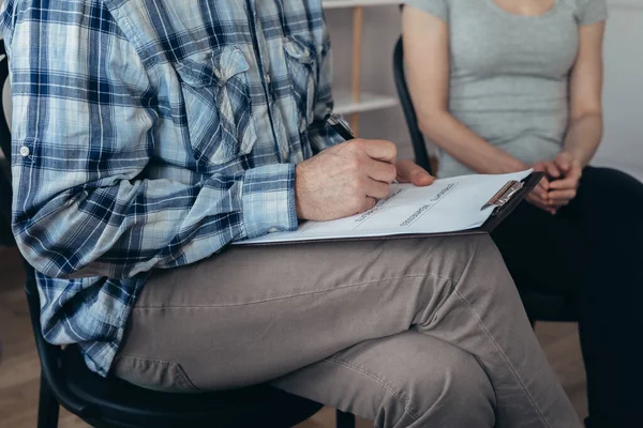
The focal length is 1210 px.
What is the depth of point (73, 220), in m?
1.153
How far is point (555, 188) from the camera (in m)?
1.584
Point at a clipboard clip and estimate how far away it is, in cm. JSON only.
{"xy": [504, 195], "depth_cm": 118.2}
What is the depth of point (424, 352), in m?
1.157
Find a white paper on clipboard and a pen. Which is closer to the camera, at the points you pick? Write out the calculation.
White paper on clipboard: pixel (409, 212), depth ≈ 118.1 cm
Pen: pixel (342, 128), depth ≈ 144.7 cm
Comparison: 118.1 < 144.7
Closer: white paper on clipboard
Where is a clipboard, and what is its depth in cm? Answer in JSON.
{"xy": [487, 227], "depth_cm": 110.2}
